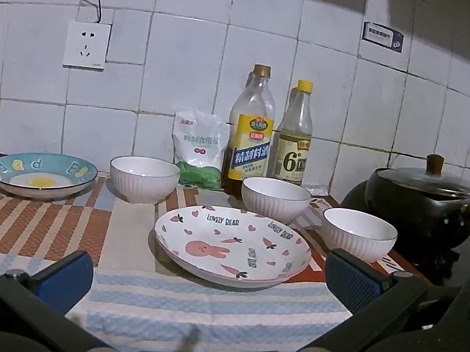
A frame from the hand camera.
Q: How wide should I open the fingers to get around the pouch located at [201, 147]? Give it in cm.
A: 10.0 cm.
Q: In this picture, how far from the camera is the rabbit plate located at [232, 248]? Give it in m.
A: 0.471 m.
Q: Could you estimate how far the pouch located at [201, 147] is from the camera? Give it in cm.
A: 70.9 cm.
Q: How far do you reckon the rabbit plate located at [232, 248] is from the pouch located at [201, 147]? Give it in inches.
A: 11.2 in.
